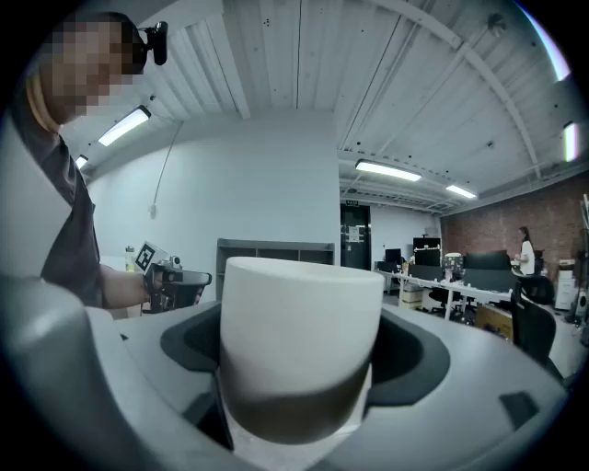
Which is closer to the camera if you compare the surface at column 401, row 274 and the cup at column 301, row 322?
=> cup at column 301, row 322
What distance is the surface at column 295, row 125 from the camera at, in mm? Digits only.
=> 1252
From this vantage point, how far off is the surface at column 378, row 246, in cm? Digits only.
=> 386
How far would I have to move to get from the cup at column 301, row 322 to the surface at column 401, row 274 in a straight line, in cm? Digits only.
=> 348
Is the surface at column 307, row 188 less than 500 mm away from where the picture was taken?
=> nope
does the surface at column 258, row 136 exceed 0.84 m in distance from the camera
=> yep
